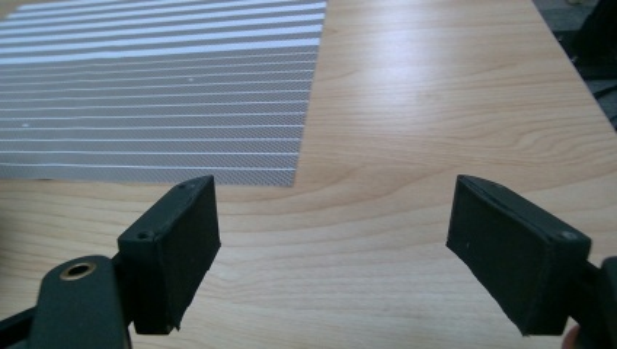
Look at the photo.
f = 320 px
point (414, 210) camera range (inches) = 7
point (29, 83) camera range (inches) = 12
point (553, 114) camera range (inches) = 8
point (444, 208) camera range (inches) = 7
